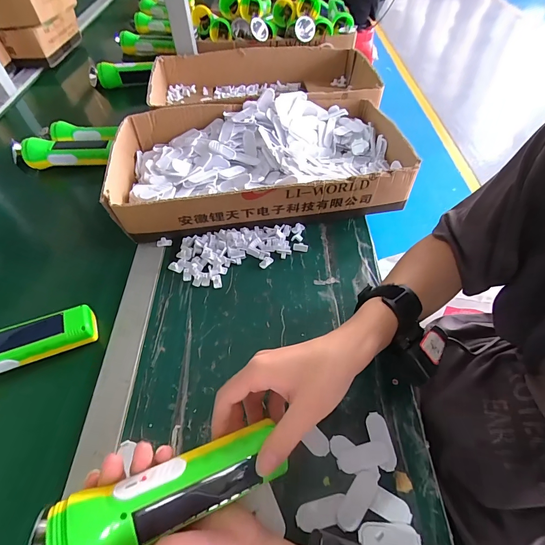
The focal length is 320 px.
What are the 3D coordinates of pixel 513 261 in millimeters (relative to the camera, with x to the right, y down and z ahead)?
(230, -10, 309)

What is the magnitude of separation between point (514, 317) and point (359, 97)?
1.452ft

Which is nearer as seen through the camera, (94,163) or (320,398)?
(320,398)

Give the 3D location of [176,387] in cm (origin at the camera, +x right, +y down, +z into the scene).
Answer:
(-10.3, 12.4, 35.0)

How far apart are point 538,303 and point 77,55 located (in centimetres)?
123.2

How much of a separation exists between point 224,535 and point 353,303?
271 mm

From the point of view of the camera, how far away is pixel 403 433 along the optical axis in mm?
323

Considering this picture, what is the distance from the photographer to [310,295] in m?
0.42

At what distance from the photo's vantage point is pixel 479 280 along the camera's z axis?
1.132 ft

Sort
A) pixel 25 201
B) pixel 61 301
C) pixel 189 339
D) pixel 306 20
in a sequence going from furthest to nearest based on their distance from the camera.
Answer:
1. pixel 61 301
2. pixel 25 201
3. pixel 306 20
4. pixel 189 339

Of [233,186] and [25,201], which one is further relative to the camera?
[25,201]

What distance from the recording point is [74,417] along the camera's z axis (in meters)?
0.76

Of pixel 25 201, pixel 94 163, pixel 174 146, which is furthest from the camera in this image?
pixel 25 201

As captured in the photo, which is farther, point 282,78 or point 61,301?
point 61,301

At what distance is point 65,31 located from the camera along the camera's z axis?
87.9 cm

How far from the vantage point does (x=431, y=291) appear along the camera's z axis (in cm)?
37.1

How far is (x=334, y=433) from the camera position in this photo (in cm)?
31.8

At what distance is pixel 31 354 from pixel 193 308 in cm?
17.6

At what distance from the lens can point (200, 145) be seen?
52.1 cm

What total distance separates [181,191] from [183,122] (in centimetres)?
16.8

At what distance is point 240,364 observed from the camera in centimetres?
36.5

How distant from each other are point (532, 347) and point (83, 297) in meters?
1.17

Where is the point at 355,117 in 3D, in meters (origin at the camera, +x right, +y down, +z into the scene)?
(0.149, -0.277, 0.580)
